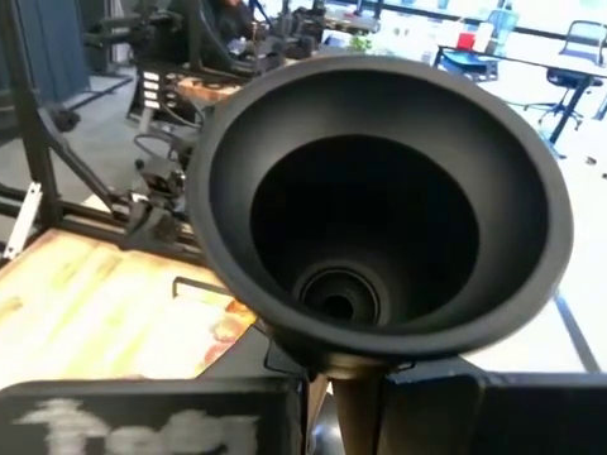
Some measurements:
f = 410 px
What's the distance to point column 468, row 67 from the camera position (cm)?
379.6cm
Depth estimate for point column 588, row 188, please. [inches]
147.3in
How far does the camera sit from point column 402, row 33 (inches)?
147.2in
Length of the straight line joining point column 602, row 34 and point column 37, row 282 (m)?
4.911m
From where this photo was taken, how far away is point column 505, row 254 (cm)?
7.1cm
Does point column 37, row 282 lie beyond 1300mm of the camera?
Nope
